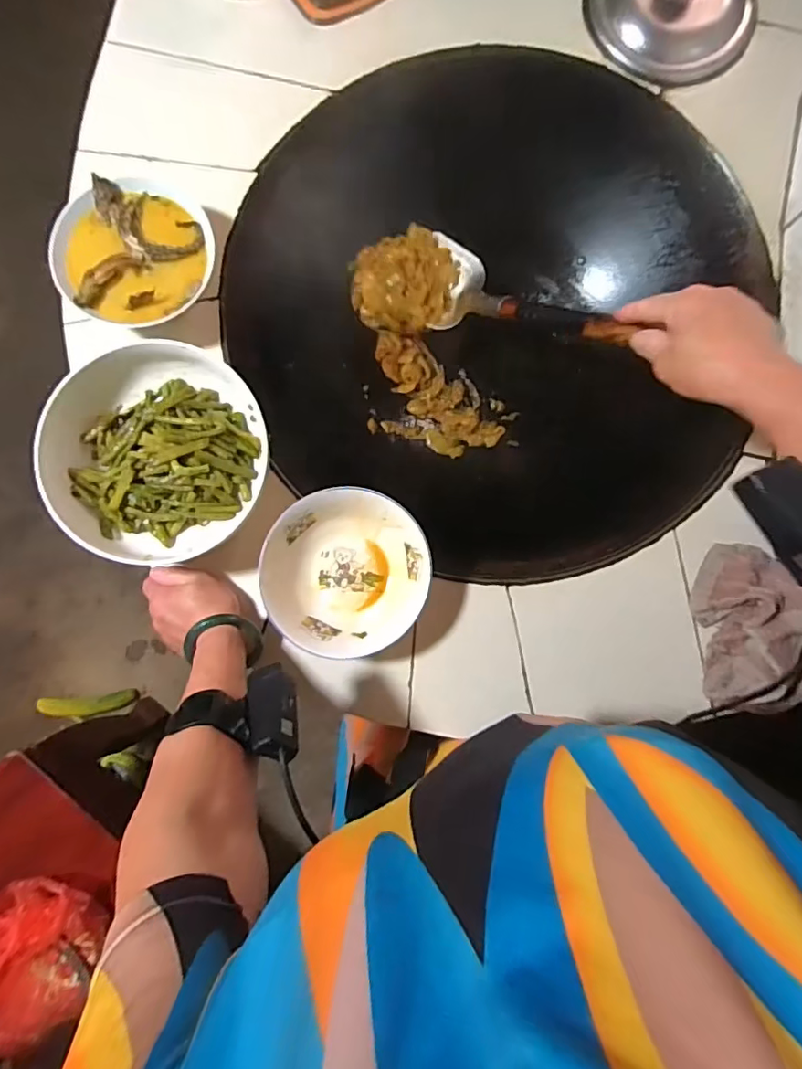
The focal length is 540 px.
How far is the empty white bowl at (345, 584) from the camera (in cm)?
51.9
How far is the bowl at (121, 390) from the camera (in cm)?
51.1
